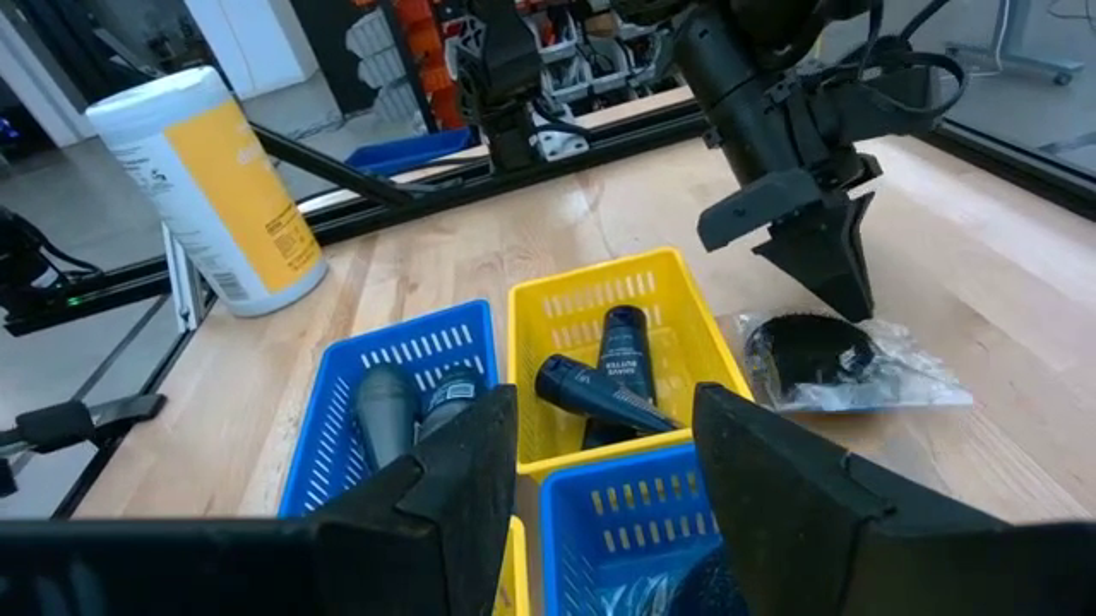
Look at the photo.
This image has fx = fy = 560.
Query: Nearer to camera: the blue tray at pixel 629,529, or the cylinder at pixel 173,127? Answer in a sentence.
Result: The blue tray is nearer.
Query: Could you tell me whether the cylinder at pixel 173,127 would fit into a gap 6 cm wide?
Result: no
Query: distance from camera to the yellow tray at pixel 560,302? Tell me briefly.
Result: 36.6 cm or so.
